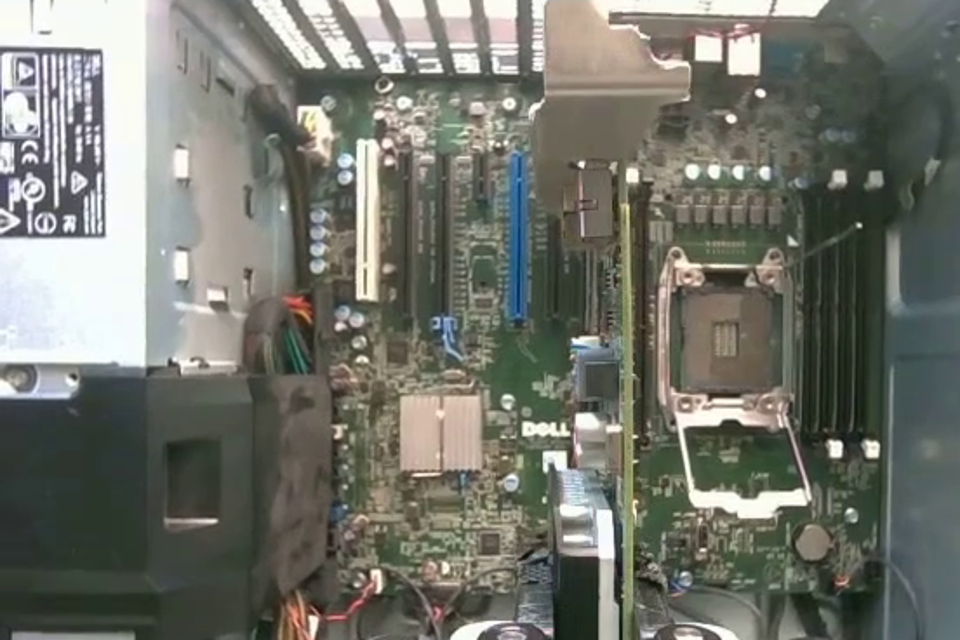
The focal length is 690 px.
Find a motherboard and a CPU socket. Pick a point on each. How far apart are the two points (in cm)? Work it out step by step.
Motherboard: pixel (470, 315), depth ~ 38.0 cm
CPU socket: pixel (724, 313), depth ~ 38.3 cm
Gap in the image plane ~ 14.1 cm
Depth gap = 38.3 - 38.0 = 0.3 cm
Total distance = sqrt(gap in the image plane**2 + depth gap**2) = sqrt(14.1**2 + 0.3**2) = 14.1 cm
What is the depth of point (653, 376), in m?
0.382
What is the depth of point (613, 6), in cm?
33.9
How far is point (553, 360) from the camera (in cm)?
38.2
